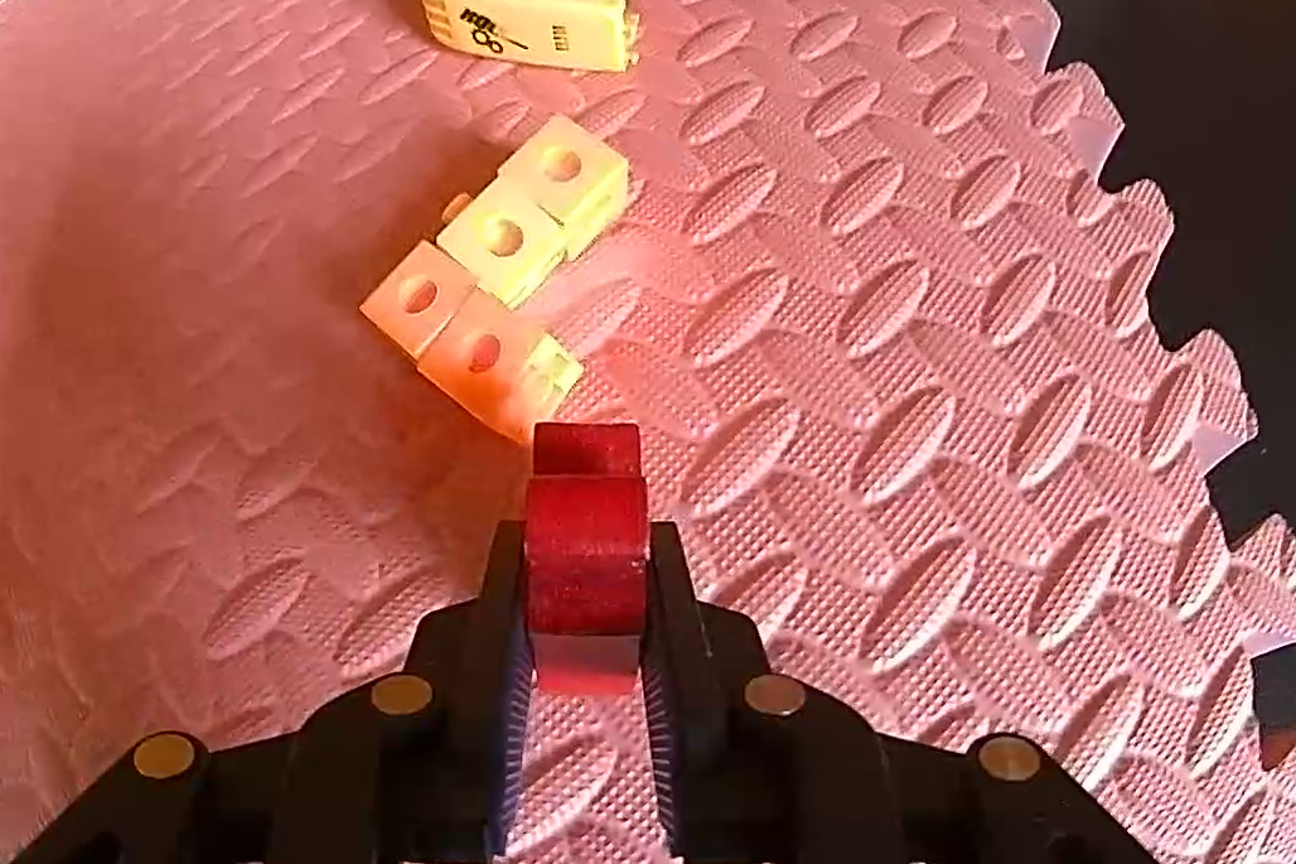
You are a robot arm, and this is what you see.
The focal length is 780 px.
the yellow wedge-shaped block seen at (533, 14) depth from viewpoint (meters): 0.192
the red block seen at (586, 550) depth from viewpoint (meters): 0.098
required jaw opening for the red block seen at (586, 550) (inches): 0.6
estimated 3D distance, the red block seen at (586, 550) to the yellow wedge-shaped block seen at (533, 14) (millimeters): 148
